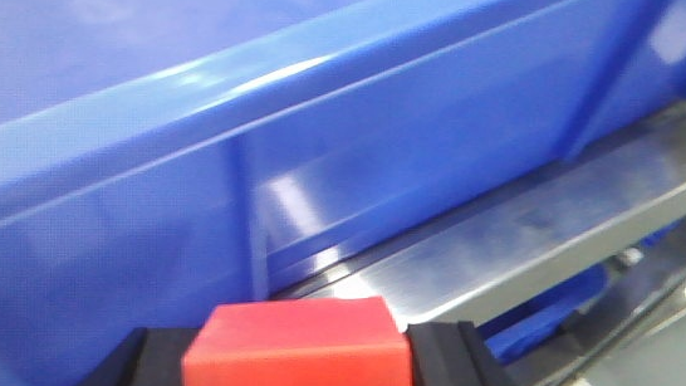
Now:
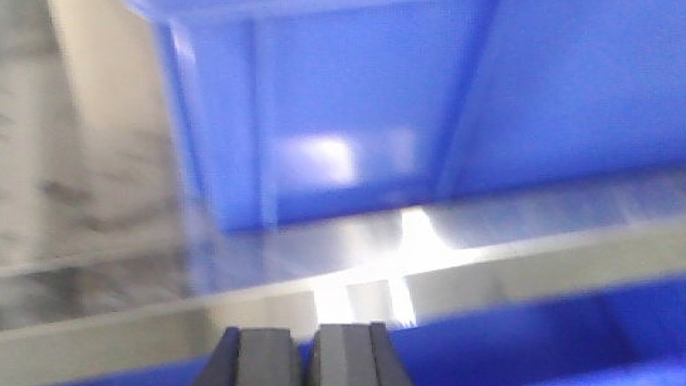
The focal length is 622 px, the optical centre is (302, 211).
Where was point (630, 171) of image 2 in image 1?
[464, 205]
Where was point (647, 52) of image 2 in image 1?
[450, 106]
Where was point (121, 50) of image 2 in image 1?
out of view
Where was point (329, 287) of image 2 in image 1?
out of view
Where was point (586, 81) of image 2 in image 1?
[388, 152]
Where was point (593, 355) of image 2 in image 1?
hidden
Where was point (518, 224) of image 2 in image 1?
hidden
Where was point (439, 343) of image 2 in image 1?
hidden
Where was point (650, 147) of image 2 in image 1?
[479, 178]
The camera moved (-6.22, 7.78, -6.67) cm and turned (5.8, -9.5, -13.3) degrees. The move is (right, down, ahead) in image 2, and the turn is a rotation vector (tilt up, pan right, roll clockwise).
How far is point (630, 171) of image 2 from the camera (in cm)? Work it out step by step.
Same point in image 1: (464, 205)
Lens distortion: small
Without the rotation = (464, 205) rotated by (-5.8, 9.5, 13.3) degrees = (570, 322)
Disparity in y = 322 - 171 = 151 px
Pixels from centre = 322 - 211 = 111 px
Depth = (focal length × move down - pixels from centre × move ahead) / disparity = (622 × 7.78 - 111 × (-6.67)) / 151 = (4839.16 - (-740.37)) / 151 = 5579.53 / 151 = 37.0 cm
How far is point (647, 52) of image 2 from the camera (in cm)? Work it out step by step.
Same point in image 1: (450, 106)
Lens distortion: small
Without the rotation = (450, 106) rotated by (-5.8, 9.5, 13.3) degrees = (576, 216)
Disparity in y = 216 - 52 = 164 px
Pixels from centre = 216 - 211 = 5 px
Depth = (focal length × move down - pixels from centre × move ahead) / disparity = (622 × 7.78 - 5 × (-6.67)) / 164 = (4839.16 - (-33.35)) / 164 = 4872.51 / 164 = 29.7 cm
